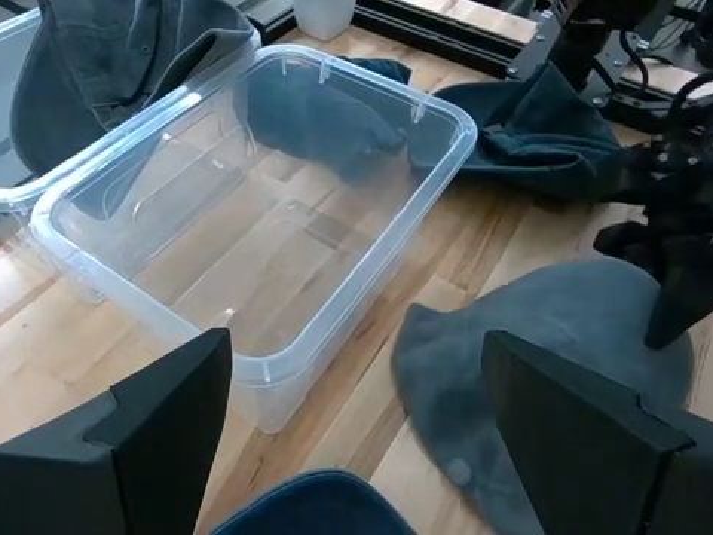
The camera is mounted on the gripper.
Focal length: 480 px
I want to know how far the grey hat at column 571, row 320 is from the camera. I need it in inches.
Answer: Around 14.3 in
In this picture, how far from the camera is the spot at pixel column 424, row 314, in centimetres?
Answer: Around 41.6 cm
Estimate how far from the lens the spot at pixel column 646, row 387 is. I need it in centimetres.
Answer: Around 35.5 cm
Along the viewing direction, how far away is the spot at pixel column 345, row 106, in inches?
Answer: Around 15.6 in
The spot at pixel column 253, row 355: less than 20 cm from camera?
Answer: No
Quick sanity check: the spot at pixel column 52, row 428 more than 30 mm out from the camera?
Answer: Yes
